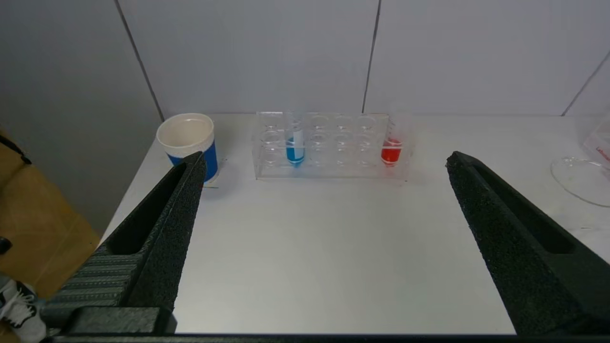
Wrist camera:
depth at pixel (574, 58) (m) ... 0.525
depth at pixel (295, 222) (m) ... 0.449
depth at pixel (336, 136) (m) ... 0.542
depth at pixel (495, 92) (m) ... 0.579
